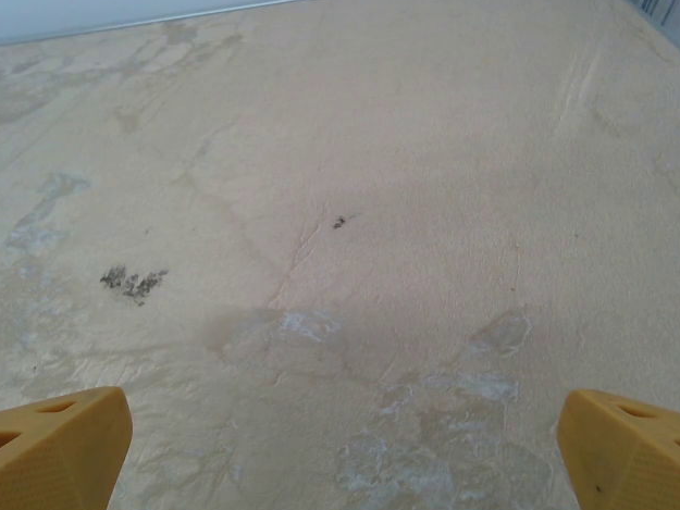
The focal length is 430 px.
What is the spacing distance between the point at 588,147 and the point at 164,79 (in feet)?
0.894

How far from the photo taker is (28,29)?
407 mm

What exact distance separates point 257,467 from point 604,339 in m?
0.134

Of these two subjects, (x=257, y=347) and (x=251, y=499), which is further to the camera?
(x=257, y=347)

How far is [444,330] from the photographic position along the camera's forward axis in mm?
168

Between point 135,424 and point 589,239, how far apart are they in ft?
0.653

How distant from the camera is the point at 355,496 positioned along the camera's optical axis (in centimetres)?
13.6

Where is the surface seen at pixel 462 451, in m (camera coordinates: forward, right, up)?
(0.141, 0.041, -0.065)

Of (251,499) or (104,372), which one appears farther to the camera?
(104,372)

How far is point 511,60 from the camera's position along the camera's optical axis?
27.2 cm

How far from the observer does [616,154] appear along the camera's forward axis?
0.214 meters

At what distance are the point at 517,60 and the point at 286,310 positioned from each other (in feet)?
0.723

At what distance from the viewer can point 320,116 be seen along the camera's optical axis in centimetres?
25.6

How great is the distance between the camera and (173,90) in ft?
0.953

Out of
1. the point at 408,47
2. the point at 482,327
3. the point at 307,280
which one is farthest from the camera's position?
the point at 408,47

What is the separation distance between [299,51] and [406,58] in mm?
77

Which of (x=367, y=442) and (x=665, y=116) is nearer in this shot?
(x=367, y=442)

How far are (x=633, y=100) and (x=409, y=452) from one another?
0.749ft

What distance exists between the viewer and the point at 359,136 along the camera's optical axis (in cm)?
24.2

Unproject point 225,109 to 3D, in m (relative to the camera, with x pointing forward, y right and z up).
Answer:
(0.271, -0.073, 0.093)

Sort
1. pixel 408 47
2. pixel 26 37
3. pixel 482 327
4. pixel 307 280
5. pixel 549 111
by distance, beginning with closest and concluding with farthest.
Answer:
pixel 482 327, pixel 307 280, pixel 549 111, pixel 408 47, pixel 26 37

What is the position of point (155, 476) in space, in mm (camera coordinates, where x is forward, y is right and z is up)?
(146, -63, -76)

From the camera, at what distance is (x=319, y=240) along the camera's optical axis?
20.0 centimetres
